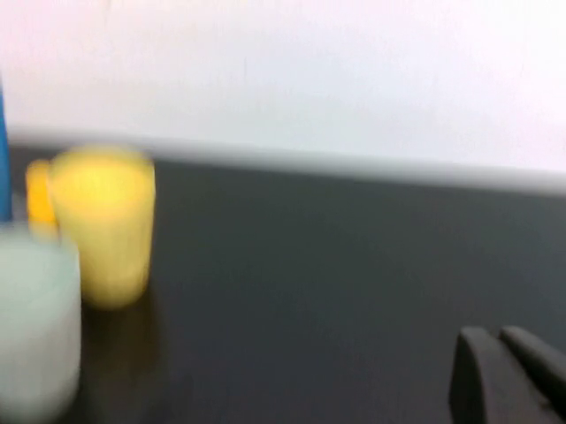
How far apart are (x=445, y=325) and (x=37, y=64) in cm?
56.0

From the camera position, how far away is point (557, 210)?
684 mm

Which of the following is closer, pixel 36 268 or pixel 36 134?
pixel 36 268

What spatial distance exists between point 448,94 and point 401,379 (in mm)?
381

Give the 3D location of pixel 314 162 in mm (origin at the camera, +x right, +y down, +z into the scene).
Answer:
(52, -75, 721)

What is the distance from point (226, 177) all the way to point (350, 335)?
272 millimetres

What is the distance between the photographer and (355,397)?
417mm

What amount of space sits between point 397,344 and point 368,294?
62 millimetres

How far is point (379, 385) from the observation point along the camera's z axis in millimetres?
429

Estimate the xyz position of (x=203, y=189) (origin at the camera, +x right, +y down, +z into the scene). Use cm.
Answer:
(-8.5, -3.4, 62.7)

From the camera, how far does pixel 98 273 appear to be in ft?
1.504

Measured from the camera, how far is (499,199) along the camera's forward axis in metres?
0.689

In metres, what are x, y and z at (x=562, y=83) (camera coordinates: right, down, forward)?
(0.346, -0.163, 0.650)

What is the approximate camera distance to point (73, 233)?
435mm

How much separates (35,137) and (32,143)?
0.016 m

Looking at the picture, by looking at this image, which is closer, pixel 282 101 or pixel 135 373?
pixel 135 373

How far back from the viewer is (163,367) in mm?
417

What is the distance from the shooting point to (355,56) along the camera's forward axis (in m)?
0.642

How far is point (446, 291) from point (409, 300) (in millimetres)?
45

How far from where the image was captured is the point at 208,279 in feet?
1.655

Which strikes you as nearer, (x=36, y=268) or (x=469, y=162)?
(x=36, y=268)
